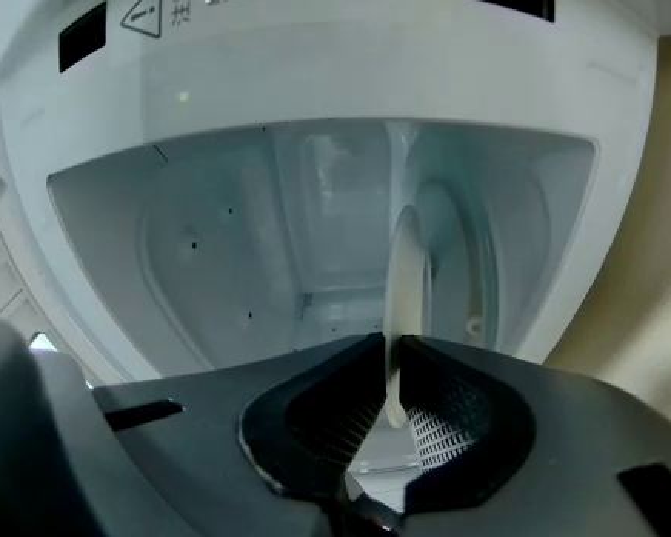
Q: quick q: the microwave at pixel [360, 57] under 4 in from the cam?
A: Yep.
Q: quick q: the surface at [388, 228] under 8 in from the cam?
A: Nope.
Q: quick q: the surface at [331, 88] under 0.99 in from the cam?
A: Nope.
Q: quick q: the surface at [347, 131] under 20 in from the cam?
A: Yep.
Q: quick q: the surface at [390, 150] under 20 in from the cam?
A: Yep.
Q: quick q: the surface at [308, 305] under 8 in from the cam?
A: Nope.
